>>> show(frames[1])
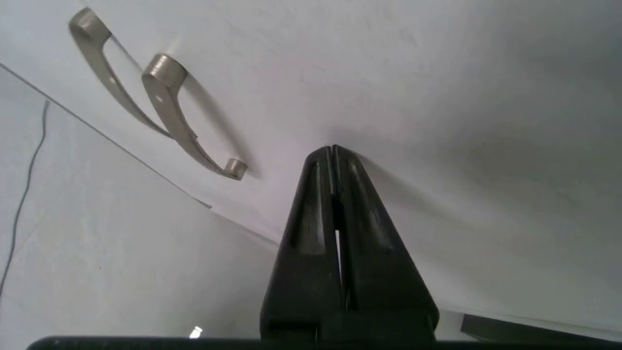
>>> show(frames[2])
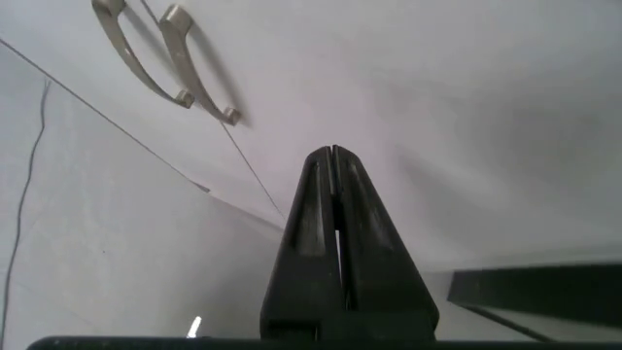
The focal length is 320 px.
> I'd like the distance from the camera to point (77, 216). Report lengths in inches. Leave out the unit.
38.5
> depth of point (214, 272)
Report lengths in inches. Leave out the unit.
36.4
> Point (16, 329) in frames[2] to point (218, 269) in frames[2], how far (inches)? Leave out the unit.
23.3
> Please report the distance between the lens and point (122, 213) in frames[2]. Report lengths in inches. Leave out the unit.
38.1
